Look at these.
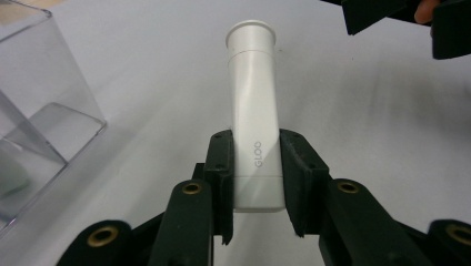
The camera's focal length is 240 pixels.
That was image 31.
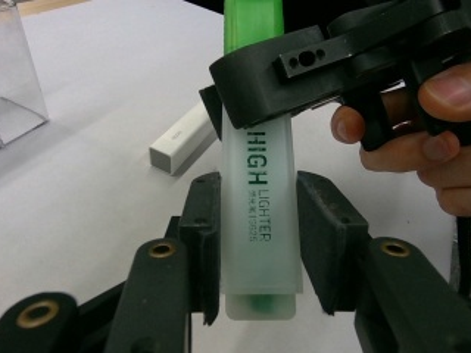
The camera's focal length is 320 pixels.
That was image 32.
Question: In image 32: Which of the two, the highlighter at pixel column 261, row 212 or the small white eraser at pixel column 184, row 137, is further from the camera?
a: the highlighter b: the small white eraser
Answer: b

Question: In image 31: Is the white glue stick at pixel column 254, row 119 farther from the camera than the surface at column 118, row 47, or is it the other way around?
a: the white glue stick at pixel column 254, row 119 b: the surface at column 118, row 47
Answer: b

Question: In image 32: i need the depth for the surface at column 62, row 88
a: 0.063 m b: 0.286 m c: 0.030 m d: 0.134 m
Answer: b

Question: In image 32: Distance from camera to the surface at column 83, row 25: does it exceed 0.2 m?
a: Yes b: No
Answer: a

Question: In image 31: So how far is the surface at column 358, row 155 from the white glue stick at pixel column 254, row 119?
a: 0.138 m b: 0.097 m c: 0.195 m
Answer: a

